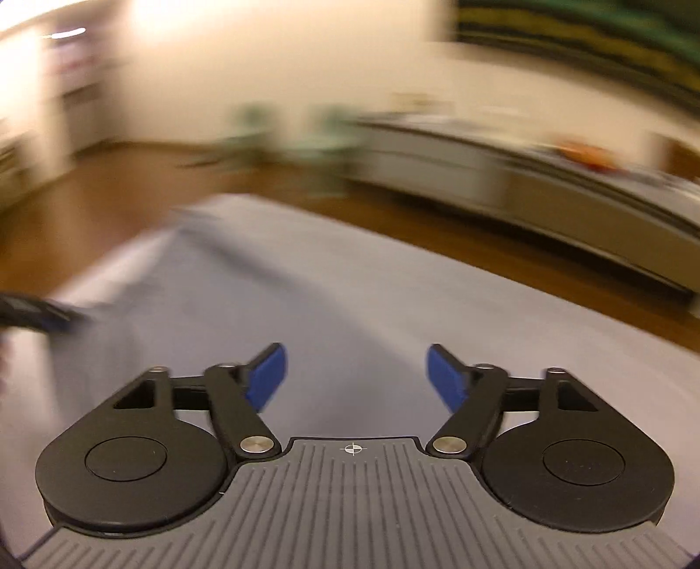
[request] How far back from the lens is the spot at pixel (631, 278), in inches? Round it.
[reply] The camera is 42 inches from the spot at pixel (631, 278).
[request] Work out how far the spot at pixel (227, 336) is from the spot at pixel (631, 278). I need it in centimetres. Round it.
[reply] roughly 156 centimetres
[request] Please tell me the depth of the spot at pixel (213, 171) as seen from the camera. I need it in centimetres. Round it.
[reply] I'd estimate 196 centimetres.
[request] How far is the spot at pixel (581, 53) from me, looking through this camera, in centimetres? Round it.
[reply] Its depth is about 80 centimetres.
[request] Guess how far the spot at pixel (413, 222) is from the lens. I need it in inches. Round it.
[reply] I'd estimate 57 inches.
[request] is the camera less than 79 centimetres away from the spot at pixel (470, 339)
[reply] Yes
